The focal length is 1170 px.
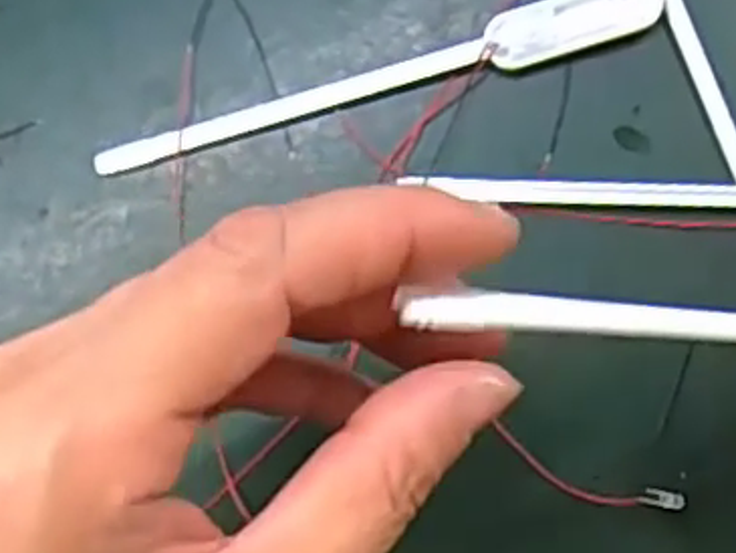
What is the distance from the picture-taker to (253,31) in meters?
0.301

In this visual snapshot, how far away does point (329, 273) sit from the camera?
6.88 inches

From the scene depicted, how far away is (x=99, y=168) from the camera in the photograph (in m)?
0.298

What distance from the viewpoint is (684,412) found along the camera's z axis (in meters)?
0.281

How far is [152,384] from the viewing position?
6.52 inches

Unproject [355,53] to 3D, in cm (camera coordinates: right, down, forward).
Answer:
(-0.3, -5.7, 30.1)

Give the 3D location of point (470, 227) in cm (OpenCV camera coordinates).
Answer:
(1.6, -0.8, 18.6)

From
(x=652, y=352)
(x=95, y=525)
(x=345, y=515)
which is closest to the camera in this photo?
(x=95, y=525)

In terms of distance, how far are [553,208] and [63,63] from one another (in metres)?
0.130

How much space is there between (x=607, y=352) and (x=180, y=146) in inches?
4.66

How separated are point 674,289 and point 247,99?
4.67 inches

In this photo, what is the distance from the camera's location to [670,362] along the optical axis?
0.280 meters

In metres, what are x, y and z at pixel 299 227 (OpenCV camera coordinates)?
(-0.010, -0.007, 0.173)

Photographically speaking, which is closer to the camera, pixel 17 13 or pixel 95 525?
pixel 95 525

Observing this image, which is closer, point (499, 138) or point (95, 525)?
point (95, 525)

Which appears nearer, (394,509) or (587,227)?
(394,509)

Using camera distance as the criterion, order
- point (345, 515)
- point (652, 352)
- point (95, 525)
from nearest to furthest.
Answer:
point (95, 525), point (345, 515), point (652, 352)

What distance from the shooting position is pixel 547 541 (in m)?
0.290

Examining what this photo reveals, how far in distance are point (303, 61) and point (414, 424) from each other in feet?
0.446

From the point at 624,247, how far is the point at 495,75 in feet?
0.179

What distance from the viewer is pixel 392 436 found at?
7.55 inches

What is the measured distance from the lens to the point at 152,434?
0.547ft
